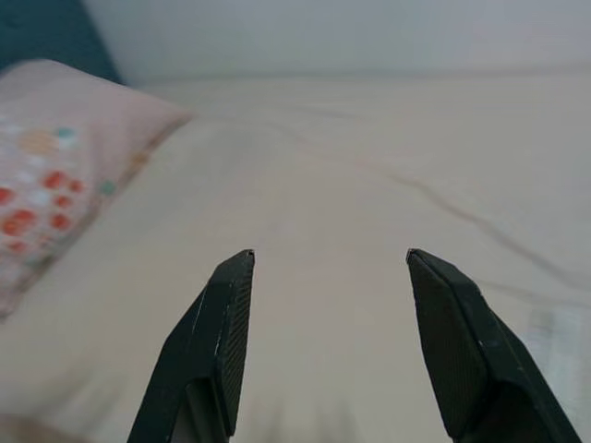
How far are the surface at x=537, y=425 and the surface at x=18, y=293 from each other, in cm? My estimate is 64.4 centimeters.
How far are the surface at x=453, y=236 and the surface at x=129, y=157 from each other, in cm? My estimate is 60.3 centimeters.
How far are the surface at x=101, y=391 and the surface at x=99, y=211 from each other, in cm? My estimate is 34.1 centimeters.
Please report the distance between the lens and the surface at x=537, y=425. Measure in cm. About 6.0 centimeters.
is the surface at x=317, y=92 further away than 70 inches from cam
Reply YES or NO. NO.
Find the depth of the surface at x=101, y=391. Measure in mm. Approximately 410 millimeters.
